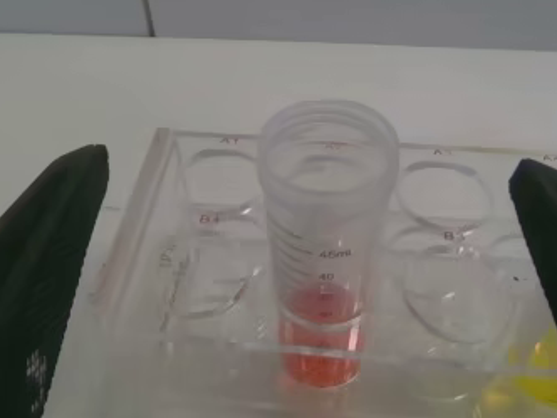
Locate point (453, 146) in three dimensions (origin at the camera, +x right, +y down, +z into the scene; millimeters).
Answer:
(94, -33, 294)

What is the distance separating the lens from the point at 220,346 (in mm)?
216

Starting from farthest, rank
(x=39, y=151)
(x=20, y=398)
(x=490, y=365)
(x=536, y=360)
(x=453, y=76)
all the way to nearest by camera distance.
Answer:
(x=453, y=76) → (x=39, y=151) → (x=490, y=365) → (x=536, y=360) → (x=20, y=398)

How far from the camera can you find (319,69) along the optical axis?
1.120ft

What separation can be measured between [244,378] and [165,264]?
0.066m

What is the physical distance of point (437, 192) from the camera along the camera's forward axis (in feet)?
0.886

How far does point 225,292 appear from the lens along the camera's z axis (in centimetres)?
23.4

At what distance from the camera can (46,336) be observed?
8.8cm

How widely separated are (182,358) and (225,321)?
23 mm

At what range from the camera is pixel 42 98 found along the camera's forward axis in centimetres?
32.4

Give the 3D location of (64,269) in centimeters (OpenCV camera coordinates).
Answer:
(-3.8, 1.1, 9.6)

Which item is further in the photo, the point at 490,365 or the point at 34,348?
the point at 490,365

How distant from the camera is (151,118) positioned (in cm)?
31.1

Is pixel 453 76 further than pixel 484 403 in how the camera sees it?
Yes

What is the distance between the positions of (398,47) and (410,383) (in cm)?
22.9

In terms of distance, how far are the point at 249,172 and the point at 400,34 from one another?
0.148m

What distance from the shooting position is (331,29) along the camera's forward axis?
352mm

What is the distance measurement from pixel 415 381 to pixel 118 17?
293 mm

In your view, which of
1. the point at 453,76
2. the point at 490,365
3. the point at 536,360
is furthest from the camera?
the point at 453,76

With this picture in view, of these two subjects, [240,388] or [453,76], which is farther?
[453,76]

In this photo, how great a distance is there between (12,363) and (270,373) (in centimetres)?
14.3

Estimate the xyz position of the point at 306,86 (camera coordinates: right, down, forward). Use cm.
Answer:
(1.7, -7.5, 33.1)

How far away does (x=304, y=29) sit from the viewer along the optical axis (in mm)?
354
